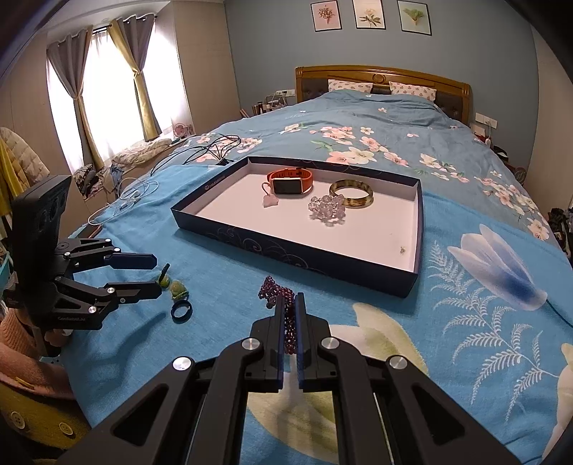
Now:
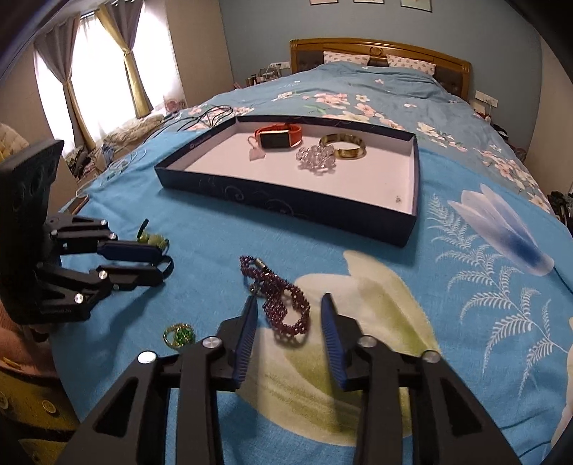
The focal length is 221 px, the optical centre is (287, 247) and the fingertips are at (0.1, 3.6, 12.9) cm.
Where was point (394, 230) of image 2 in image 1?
[397, 283]
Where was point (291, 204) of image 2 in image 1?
[306, 259]
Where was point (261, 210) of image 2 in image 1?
[277, 262]
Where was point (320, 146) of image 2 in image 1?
[331, 194]
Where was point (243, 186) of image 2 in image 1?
[261, 240]
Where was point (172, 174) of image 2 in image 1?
[190, 218]
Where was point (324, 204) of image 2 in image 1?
[336, 263]
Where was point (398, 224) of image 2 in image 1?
[401, 281]
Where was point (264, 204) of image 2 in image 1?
[280, 257]
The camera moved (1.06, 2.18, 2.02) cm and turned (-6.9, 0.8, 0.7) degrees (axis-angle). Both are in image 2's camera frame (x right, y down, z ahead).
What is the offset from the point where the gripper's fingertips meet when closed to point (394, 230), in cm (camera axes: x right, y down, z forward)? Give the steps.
In image 1: (397, 283)
Lens distortion: too large to triangulate
Depth ≈ 14.5 cm
Right of the camera ≈ 7.6 cm
Down from the camera ≈ -1.3 cm
Offset = (right, down, depth) - fingertips = (7.6, -1.3, 14.5) - (0.1, 3.6, 12.9) = (7.5, -4.9, 1.6) cm
Between the fingers? no
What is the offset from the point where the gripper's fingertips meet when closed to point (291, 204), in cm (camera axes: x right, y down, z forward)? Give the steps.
In image 1: (306, 259)
Lens distortion: small
Corrected for the turn = (306, 259) rotated by (6.9, -0.8, -0.7) degrees = (303, 232)
Shift in y = 232 - 204 = 28 px
Pixels from centre = 232 - 247 = -15 px
Depth = (focal length · move down - pixels from centre · move ahead) / shift = (221 · 2.18 - (-15) · 2.02) / 28 = (481.78 - (-30.3)) / 28 = 512.08 / 28 = 18.3 cm
Right of the camera = (x - centre x) · depth / focal length = (291 - 287) · 18.3 / 221 = 0.3 cm
Down from the camera = (y - centre y) · depth / focal length = (204 - 247) · 18.3 / 221 = -3.6 cm
Offset = (right, down, depth) - fingertips = (0.3, -3.6, 18.3) - (0.1, 3.6, 12.9) = (0.2, -7.2, 5.4) cm
Between the fingers? no
